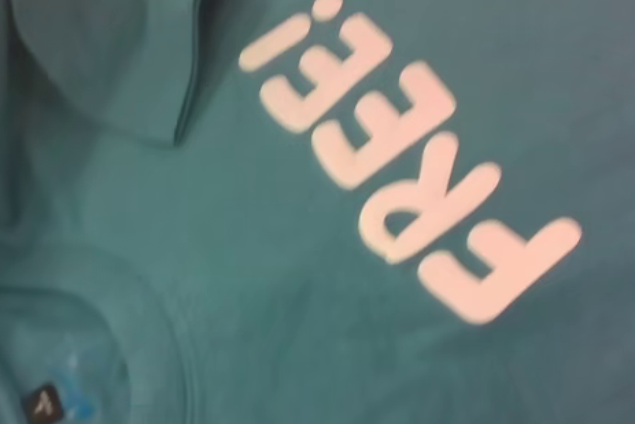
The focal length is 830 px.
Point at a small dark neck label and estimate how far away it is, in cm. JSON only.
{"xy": [41, 405], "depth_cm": 33.8}
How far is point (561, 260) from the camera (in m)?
0.273
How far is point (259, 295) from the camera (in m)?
0.317
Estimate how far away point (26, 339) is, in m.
0.355
